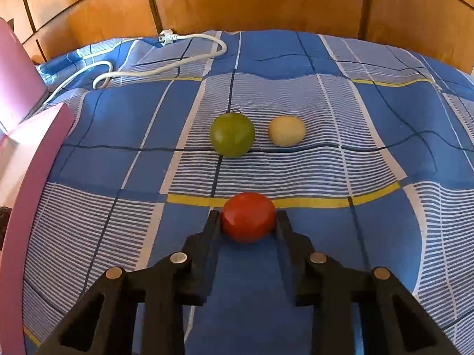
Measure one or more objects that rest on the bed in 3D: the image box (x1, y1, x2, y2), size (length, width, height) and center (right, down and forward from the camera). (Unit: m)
1. green lime: [210, 112, 255, 158], [0.030, 0.023, 0.024], [-0.003, -0.028, 0.155] m
2. small beige potato: [268, 115, 306, 147], [0.027, 0.017, 0.016], [0.037, -0.033, 0.158] m

